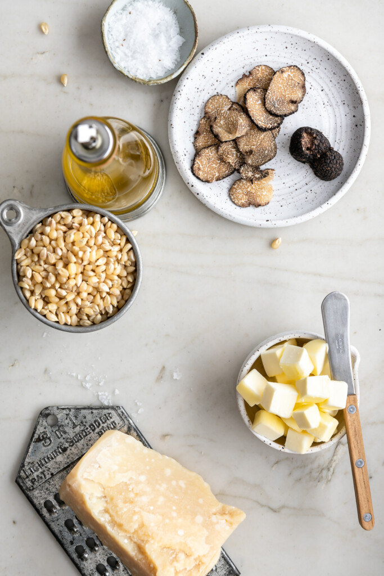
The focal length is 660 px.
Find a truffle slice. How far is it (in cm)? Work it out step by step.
Pixel: (285, 91)
Opposite edges: (276, 113), (296, 66)
Span in pixels = √((296 − 276)² + (113 − 66)²) = 51 px
Actual span ≈ 4.2 cm
Distance = focal length × actual span / span in pixels = 660 × 4.2 / 51 = 54.4 cm
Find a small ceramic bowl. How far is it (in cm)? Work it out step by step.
Pixel: (259, 367)
Opposite edges: (261, 342), (326, 448)
Span in pixels = √((326 − 261)² + (448 − 342)²) = 124 px
Actual span ≈ 9.6 cm
Distance = focal length × actual span / span in pixels = 660 × 9.6 / 124 = 51.1 cm
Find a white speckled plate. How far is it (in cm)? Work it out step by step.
Pixel: (315, 110)
Opposite edges: (213, 43), (336, 199)
Span in pixels = √((336 − 213)² + (199 − 43)²) = 199 px
Actual span ≈ 16.3 cm
Distance = focal length × actual span / span in pixels = 660 × 16.3 / 199 = 54.1 cm
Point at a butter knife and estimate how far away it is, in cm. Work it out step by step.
Pixel: (351, 411)
Opposite edges: (331, 292), (367, 529)
Span in pixels = √((367 − 331)² + (529 − 292)²) = 240 px
Actual span ≈ 18.6 cm
Distance = focal length × actual span / span in pixels = 660 × 18.6 / 240 = 51.2 cm
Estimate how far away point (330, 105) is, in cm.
54.4
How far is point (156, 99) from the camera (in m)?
0.554
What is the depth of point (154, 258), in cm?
55.9
